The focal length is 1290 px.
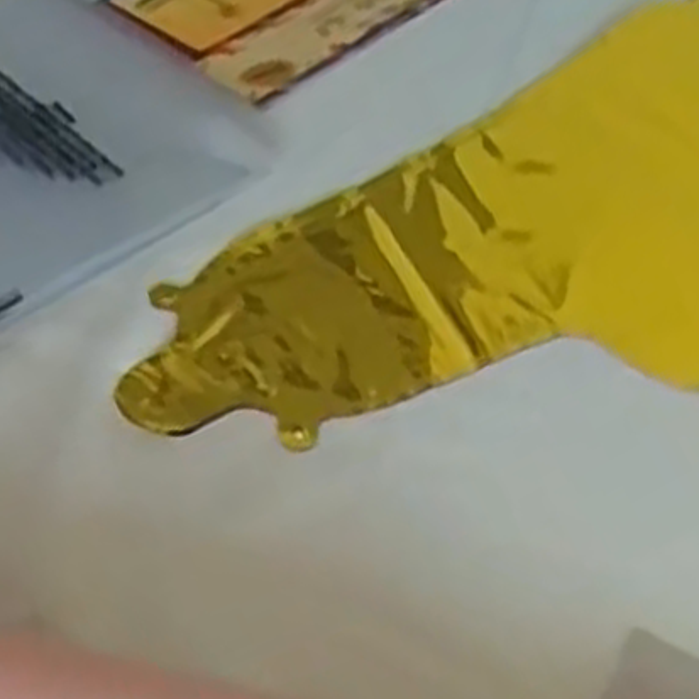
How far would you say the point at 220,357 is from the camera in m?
0.515

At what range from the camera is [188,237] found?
1.845 feet

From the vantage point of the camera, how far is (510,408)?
1.625ft

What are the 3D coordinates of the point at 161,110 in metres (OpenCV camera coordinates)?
(-0.092, -0.117, 0.634)

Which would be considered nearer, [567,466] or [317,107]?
[567,466]

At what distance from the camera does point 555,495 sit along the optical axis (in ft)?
1.538

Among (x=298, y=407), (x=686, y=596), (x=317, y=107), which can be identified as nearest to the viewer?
(x=686, y=596)

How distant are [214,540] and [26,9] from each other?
35.5 centimetres

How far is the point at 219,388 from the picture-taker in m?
0.501

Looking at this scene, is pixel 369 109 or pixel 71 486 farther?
pixel 369 109

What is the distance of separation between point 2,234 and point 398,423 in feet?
0.640

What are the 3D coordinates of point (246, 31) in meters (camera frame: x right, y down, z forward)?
(-0.054, -0.166, 0.681)

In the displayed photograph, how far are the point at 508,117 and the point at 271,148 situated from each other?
112 mm

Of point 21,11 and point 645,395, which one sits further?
point 21,11

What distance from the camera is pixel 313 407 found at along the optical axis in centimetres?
49.6

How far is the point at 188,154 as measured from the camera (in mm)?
599

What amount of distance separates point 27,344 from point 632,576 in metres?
0.253

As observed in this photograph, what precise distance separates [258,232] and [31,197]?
0.104 m

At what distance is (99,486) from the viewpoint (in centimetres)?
47.5

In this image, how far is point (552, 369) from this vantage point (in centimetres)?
50.7

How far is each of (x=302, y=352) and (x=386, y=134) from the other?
0.149 metres

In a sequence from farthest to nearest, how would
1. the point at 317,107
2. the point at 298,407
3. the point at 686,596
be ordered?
1. the point at 317,107
2. the point at 298,407
3. the point at 686,596

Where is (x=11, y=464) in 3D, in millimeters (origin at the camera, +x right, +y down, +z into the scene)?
(-129, 44, 483)
